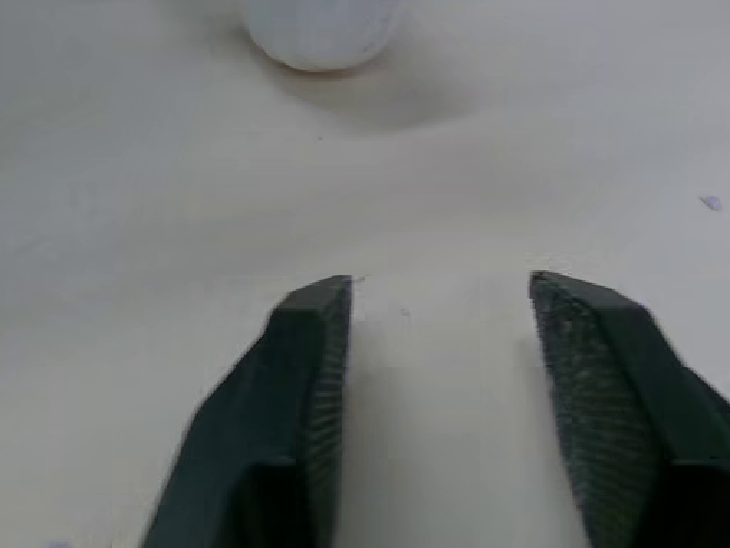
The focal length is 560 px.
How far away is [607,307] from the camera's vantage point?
77mm

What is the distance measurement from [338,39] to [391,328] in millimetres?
90

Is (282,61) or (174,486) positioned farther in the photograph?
(282,61)

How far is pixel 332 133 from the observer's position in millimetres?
157

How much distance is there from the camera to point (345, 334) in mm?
104

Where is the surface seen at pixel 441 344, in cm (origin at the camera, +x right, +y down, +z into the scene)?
(1.5, 1.3, 10.8)

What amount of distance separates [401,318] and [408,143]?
0.212 feet

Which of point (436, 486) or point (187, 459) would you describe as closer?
point (187, 459)

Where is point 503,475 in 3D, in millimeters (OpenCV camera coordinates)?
(23, 33, 91)

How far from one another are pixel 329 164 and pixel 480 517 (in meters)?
0.094

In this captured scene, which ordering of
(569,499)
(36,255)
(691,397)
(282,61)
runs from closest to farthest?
(691,397)
(569,499)
(36,255)
(282,61)

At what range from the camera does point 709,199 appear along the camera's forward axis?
0.154 m

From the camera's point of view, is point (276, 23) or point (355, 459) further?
point (276, 23)

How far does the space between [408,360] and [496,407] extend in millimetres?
18

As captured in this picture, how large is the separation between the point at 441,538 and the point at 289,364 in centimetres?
3.7

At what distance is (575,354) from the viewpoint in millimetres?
86

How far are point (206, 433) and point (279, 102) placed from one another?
0.119 metres

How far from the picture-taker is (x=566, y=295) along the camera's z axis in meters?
0.090

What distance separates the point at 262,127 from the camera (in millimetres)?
156

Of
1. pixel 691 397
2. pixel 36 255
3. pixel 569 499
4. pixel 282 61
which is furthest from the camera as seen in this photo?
pixel 282 61

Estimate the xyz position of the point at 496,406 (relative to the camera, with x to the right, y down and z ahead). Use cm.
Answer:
(2.3, 2.3, 10.0)

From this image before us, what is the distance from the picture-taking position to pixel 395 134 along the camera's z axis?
160mm

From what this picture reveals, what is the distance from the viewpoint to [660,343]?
0.226ft
